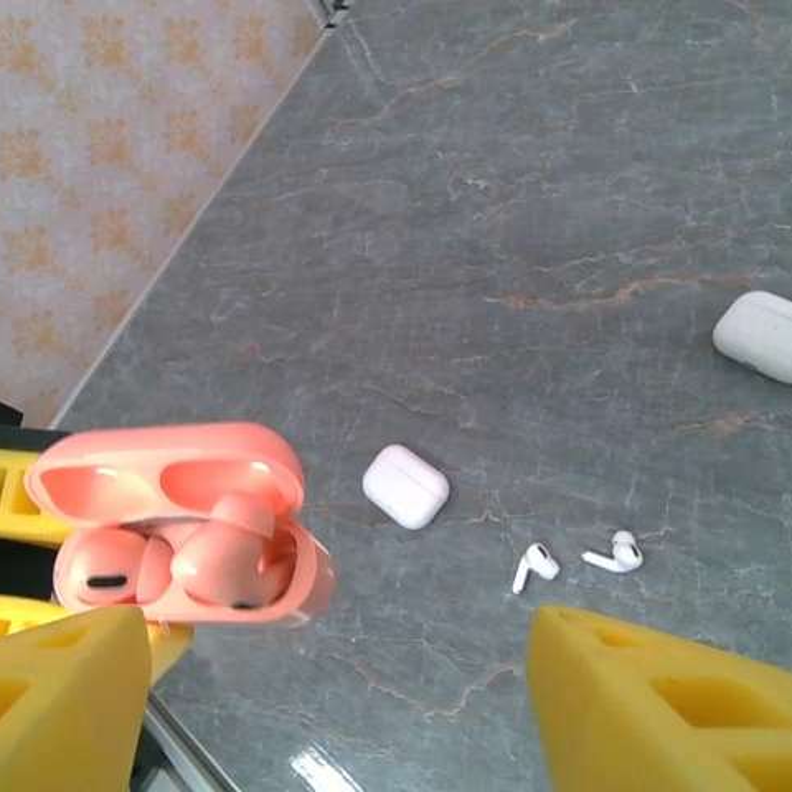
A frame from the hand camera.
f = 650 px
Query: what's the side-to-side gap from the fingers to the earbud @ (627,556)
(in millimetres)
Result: right: 166
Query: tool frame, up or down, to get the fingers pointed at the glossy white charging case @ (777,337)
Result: down
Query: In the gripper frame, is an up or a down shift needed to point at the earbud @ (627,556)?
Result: down
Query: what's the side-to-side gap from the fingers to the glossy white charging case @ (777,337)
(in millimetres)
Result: right: 255
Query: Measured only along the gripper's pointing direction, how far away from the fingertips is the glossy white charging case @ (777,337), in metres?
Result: 0.28
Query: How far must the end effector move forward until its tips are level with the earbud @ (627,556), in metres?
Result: 0.22
